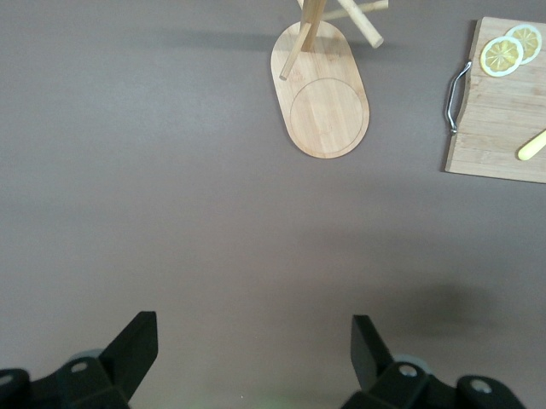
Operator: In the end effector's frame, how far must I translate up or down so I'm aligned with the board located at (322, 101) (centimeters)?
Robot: 20.1 up
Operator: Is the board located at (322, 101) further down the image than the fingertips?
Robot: no
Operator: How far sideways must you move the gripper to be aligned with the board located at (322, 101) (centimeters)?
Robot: 8.6 to the right
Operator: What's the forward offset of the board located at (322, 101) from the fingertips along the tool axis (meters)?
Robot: 0.390
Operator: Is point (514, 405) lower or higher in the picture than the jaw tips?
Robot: lower
